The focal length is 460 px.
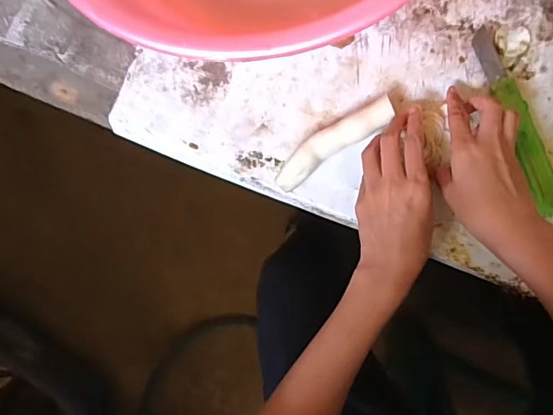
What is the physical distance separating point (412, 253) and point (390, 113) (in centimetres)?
13.6

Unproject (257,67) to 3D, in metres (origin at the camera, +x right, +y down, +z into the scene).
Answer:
(-0.019, -0.144, 0.477)

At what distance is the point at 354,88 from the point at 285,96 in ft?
0.232

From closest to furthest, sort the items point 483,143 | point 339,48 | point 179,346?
point 483,143
point 339,48
point 179,346

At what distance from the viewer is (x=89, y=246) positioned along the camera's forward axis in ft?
3.849

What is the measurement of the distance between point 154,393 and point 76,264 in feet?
1.237

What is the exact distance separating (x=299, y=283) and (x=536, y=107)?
331 millimetres

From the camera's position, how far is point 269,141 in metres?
0.470

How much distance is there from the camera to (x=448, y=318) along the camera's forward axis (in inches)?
34.37

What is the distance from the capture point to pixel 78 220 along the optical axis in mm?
1192

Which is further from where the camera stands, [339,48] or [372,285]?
[339,48]

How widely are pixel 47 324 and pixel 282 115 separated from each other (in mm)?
929

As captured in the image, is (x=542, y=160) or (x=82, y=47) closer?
(x=542, y=160)

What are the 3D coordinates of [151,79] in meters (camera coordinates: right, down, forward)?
(-0.133, -0.137, 0.502)

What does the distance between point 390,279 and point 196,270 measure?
78.2 centimetres

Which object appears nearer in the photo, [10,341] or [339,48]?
[339,48]

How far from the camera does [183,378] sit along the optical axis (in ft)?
3.462

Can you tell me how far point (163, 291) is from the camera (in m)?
1.105

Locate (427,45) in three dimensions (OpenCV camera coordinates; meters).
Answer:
(0.148, -0.158, 0.441)

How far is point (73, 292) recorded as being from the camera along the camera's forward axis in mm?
1149

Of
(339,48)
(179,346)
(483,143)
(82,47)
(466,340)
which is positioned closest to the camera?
(483,143)

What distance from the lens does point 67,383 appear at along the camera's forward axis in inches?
40.75

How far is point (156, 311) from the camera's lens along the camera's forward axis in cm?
109.9
